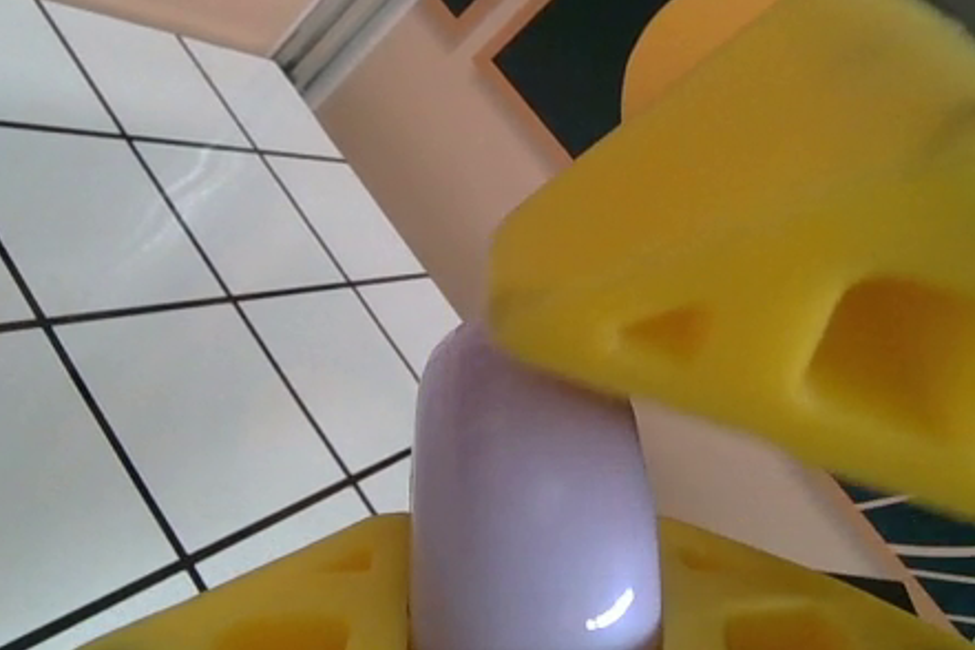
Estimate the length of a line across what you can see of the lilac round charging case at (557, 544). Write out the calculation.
Real span ≈ 1.9 cm
Edges: (414, 544), (657, 544)
Apparent span = 657 − 414 = 243 px
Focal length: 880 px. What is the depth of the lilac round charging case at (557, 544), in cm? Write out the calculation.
Depth = focal length × real span ÷ apparent span = 880 × 1.9 ÷ 243 = 6.9 cm
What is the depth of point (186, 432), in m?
0.327
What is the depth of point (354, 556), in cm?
7.9
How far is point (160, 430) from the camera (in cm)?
31.9
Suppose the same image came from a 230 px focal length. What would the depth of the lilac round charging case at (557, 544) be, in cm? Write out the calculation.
Depth = focal length × real span ÷ apparent span = 230 × 1.9 ÷ 243 = 1.8 cm
